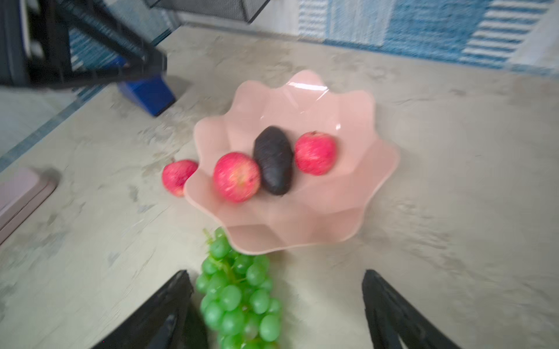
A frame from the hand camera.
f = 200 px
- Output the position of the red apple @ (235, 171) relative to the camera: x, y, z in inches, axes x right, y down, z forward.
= (-1.8, 0.0, 8.6)
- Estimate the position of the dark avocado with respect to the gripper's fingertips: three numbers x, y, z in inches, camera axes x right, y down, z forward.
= (-0.1, -2.7, 5.9)
